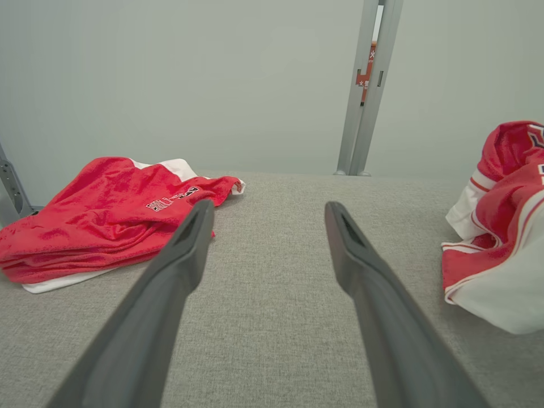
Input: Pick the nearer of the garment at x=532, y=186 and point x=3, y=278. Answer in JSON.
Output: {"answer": "garment at x=532, y=186"}
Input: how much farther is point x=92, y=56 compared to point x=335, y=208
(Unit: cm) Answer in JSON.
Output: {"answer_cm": 51.0}
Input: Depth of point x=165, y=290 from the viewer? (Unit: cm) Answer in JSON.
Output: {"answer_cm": 6.8}
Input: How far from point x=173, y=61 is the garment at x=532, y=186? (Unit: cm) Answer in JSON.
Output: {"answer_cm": 67.5}
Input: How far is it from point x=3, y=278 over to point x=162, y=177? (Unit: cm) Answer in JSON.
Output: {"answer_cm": 20.5}
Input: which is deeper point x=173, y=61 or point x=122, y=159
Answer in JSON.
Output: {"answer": "point x=173, y=61"}
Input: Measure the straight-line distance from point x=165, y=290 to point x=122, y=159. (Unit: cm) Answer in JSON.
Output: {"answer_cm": 38.4}
